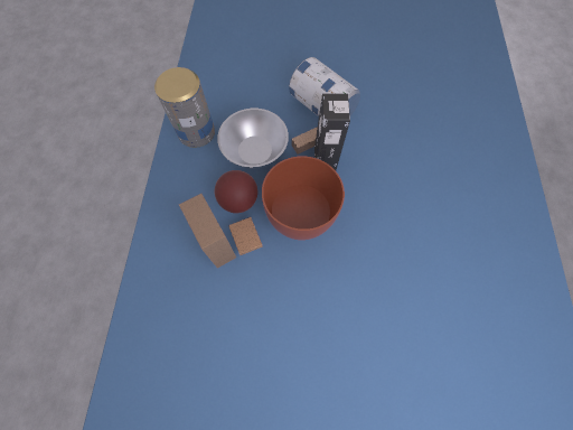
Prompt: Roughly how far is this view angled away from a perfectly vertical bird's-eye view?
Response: about 22°

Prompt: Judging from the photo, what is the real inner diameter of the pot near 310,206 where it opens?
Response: about 11.3 centimetres

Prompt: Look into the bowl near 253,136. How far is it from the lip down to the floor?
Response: about 3.9 centimetres

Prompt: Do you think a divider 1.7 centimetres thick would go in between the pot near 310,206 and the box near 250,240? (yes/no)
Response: yes

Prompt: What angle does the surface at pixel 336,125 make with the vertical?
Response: about 1°

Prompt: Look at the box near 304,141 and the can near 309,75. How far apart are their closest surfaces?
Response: about 1.7 centimetres

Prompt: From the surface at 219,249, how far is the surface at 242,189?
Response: about 9.6 centimetres

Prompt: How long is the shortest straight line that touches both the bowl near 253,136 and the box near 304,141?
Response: about 1.4 centimetres

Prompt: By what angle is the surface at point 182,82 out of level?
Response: about 0°

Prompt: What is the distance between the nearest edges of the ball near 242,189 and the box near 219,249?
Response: about 1.7 centimetres

